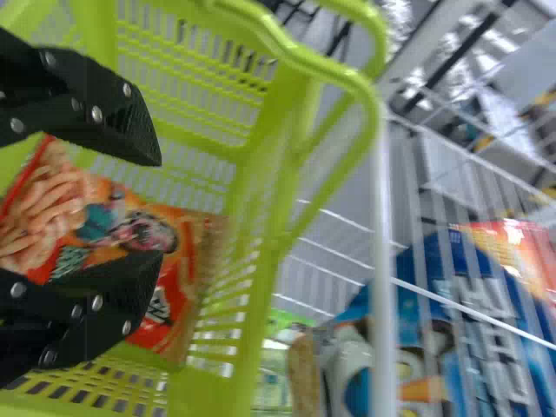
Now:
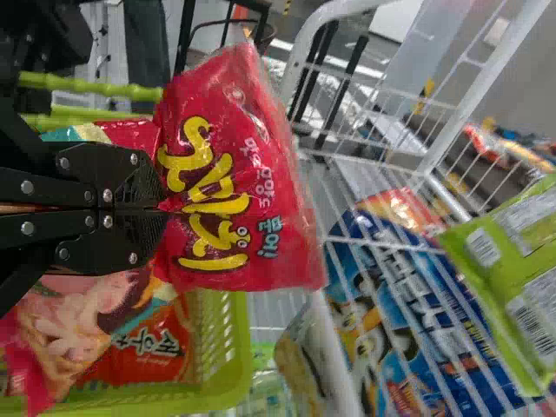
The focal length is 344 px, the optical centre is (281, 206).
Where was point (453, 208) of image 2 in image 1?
out of view
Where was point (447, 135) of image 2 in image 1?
out of view
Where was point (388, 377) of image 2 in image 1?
out of view
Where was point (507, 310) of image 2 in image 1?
out of view
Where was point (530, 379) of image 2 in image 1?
out of view
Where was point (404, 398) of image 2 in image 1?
out of view
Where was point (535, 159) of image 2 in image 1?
out of view
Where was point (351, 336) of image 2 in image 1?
hidden
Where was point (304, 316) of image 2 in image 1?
[337, 334]
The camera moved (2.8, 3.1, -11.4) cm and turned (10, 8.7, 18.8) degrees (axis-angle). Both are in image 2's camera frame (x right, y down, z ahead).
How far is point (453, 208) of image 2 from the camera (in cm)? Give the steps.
In image 1: out of view, so can't triangulate
Depth by eye: about 45.5 cm
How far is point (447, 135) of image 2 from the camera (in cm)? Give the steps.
In image 1: out of view, so can't triangulate
Depth by eye: about 48.7 cm
